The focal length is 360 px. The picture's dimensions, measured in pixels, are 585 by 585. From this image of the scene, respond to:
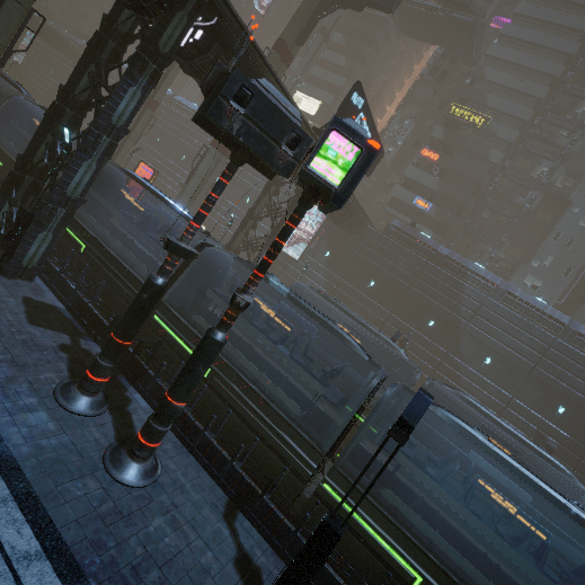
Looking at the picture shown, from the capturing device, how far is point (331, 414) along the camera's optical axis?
57.8 ft

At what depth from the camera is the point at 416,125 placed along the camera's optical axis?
46594 millimetres

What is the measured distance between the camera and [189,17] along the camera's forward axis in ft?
40.3

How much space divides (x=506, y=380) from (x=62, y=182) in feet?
108

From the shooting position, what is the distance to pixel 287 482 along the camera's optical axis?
1118 cm

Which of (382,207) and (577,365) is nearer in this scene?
(577,365)

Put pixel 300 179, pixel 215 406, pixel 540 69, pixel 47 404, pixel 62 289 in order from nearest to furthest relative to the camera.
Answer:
pixel 300 179
pixel 47 404
pixel 215 406
pixel 62 289
pixel 540 69

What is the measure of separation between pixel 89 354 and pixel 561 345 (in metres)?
32.6

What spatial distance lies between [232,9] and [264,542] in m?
16.1

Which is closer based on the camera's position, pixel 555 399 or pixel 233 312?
pixel 233 312

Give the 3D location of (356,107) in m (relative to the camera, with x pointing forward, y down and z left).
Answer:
(18.05, -9.65, -3.39)

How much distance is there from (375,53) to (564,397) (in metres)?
53.6

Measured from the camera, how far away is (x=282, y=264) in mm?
39189

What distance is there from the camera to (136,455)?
9064mm

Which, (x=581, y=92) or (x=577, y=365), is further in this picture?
(x=581, y=92)

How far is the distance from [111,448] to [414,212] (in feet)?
138

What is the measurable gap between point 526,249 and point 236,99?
4822 cm

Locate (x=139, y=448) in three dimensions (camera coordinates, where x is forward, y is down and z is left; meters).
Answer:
(9.06, 3.67, 3.61)

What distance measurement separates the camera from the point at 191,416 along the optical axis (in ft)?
36.5

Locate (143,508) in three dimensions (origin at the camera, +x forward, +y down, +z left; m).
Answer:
(8.50, 4.76, 3.25)

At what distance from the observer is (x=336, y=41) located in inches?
2092

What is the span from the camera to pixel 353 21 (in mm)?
52372

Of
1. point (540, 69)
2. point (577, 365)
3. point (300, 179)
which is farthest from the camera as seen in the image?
point (540, 69)
